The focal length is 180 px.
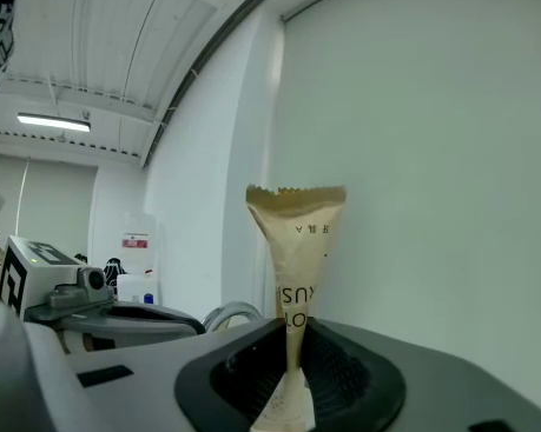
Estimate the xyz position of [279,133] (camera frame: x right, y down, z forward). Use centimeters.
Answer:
(3.1, -31.6, 65.5)

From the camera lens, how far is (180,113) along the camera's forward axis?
1565 millimetres

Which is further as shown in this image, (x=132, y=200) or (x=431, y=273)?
(x=132, y=200)

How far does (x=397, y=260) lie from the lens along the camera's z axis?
0.309 metres

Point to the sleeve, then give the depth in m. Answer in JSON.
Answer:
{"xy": [297, 244], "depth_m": 0.084}

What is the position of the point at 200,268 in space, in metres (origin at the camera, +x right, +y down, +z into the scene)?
(-0.260, 0.192, 0.631)

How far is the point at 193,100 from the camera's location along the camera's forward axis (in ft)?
4.056

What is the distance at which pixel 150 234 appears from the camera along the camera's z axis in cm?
120.3

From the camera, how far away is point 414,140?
0.313m

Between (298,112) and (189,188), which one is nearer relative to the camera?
(298,112)

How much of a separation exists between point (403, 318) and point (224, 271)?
19.10 inches

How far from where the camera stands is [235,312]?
24.2 cm

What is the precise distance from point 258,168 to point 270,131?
0.181 m

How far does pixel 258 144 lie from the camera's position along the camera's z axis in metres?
0.661

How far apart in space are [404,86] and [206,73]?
1.414 m

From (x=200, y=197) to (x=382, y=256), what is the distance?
2.154 feet

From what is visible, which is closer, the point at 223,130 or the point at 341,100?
the point at 341,100

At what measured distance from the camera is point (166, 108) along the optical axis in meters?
1.899
